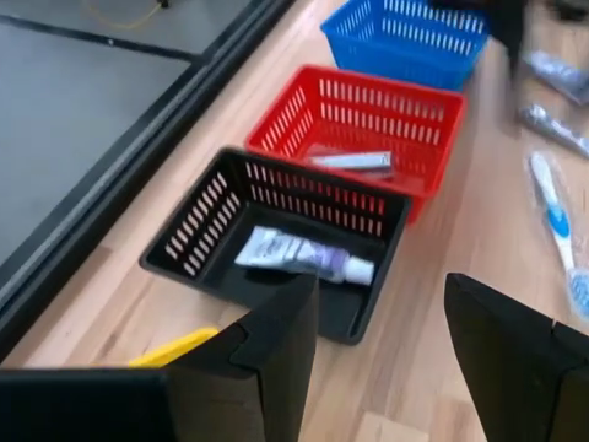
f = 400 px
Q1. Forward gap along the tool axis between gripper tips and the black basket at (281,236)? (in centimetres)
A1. 18.5 cm

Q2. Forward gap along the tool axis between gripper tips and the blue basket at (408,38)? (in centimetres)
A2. 40.3 cm

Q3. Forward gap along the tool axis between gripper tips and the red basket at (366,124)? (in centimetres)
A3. 28.4 cm

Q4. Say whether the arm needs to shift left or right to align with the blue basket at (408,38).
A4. right

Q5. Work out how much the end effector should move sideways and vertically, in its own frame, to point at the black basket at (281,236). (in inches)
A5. 2.4 in to the left, 2.2 in down

